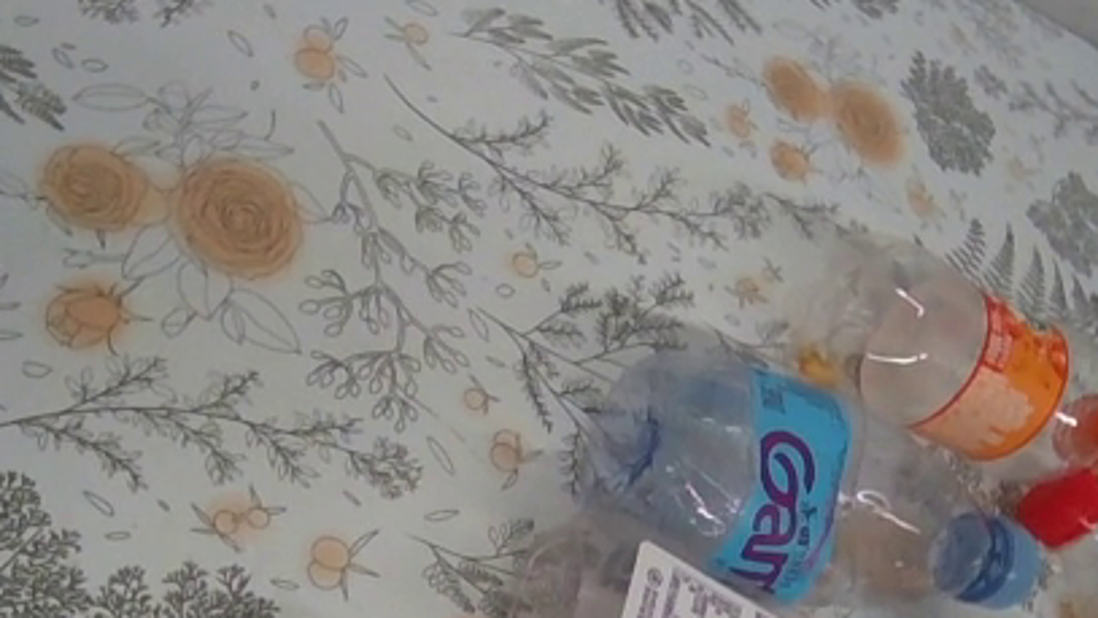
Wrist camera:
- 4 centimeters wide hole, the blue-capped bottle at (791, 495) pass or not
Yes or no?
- no
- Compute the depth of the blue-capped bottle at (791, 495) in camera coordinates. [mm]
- roughly 311 millimeters
